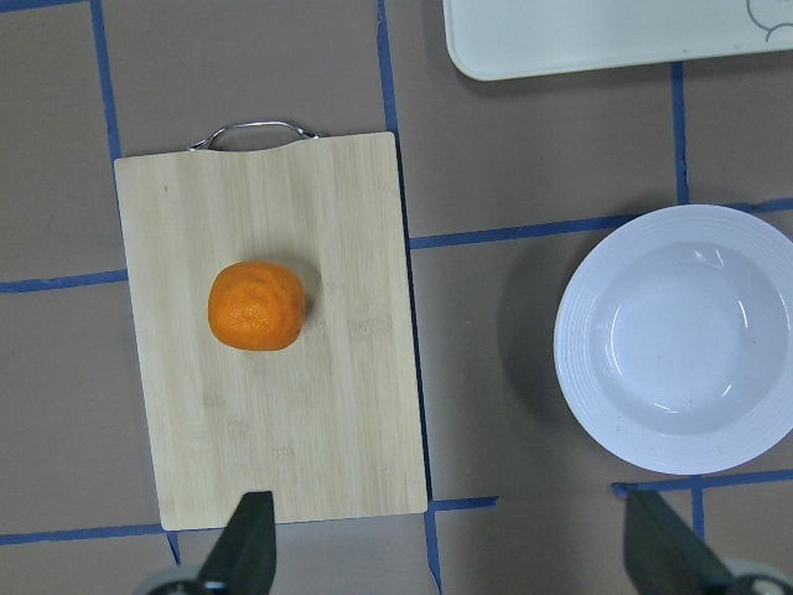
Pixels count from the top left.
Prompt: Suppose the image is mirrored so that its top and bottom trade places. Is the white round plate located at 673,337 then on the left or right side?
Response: Right

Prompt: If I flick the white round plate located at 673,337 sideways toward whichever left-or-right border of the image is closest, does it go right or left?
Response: Right

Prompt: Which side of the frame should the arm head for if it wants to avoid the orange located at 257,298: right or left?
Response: Right

